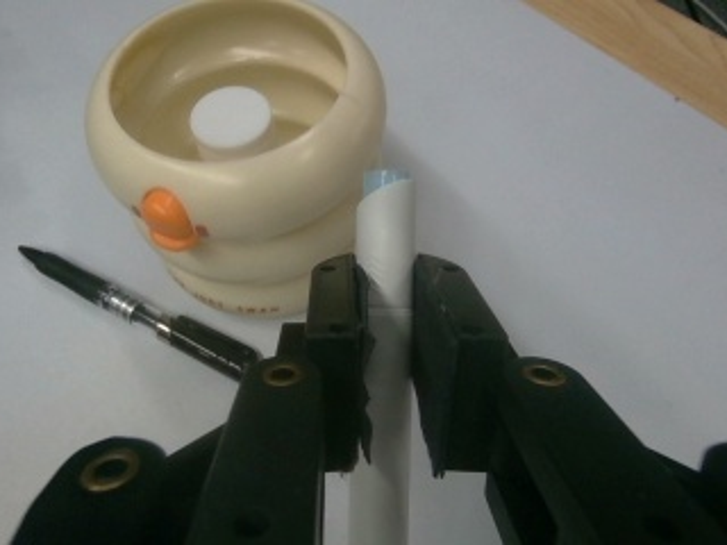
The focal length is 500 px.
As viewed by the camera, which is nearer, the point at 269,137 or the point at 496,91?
the point at 269,137

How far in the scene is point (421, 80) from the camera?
295 mm

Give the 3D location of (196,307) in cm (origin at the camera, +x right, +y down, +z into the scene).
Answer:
(-7.8, 1.6, 22.5)

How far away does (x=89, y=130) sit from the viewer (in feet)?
0.502

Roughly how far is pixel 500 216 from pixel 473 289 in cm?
17.1

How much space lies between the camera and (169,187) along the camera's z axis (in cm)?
14.0

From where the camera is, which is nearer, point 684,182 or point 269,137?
point 269,137

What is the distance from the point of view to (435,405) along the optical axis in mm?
82

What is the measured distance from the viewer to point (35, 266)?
8.95 inches

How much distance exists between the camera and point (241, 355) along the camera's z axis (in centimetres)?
20.8

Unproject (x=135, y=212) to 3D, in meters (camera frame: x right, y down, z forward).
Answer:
(-0.072, -0.019, 0.151)

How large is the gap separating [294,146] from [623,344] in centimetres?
16.9

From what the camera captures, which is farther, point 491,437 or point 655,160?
point 655,160

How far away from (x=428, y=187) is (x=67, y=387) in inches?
7.67

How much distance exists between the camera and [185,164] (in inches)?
5.50

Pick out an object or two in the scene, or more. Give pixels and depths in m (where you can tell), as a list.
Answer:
- white tube (382,248): 0.096 m
- cream ring holder (237,146)

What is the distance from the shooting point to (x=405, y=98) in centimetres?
28.8
